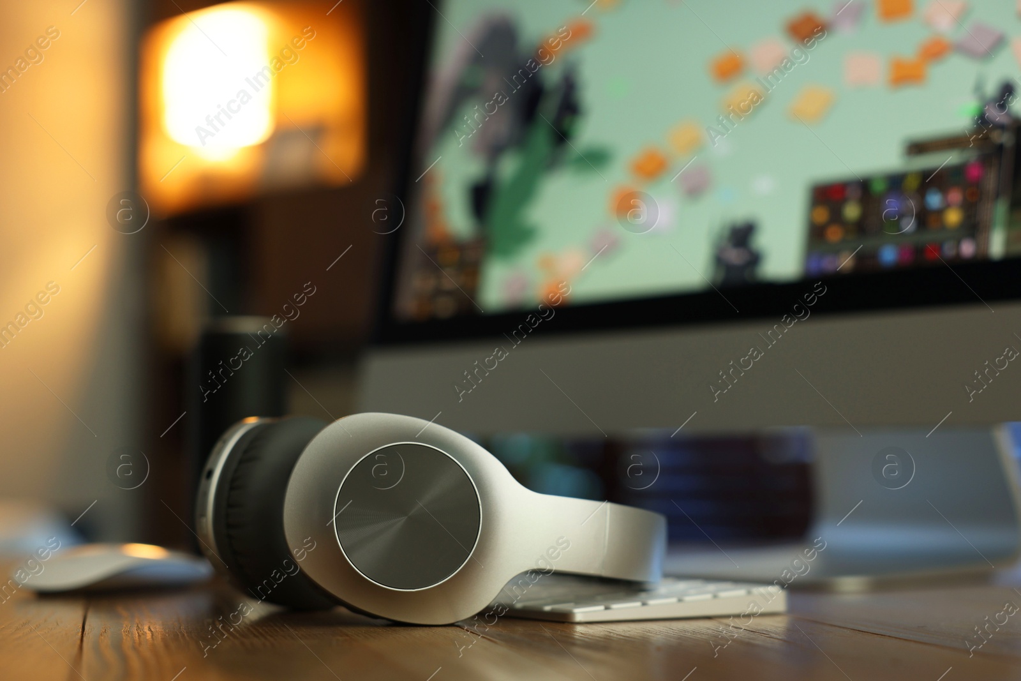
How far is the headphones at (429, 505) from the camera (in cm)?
41.2
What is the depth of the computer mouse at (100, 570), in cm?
57.2
